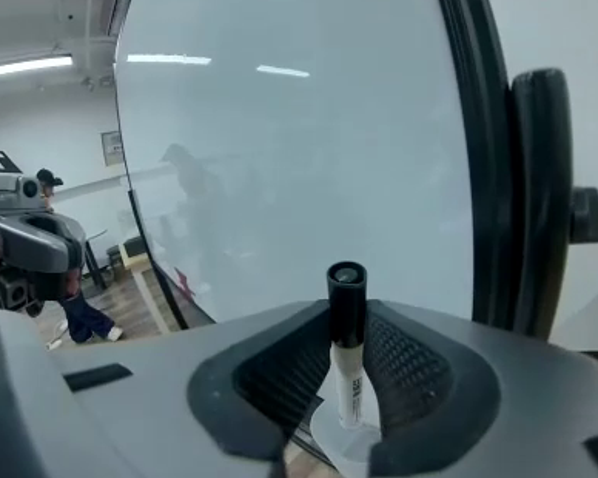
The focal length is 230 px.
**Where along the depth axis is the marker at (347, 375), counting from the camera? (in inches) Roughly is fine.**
about 5 inches

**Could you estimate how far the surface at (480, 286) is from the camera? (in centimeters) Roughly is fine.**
about 10 centimeters

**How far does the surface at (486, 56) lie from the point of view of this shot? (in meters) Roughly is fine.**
about 0.05 meters

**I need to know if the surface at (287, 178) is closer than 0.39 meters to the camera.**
yes

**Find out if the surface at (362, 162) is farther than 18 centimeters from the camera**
no

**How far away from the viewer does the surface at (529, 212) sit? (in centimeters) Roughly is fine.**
about 6 centimeters

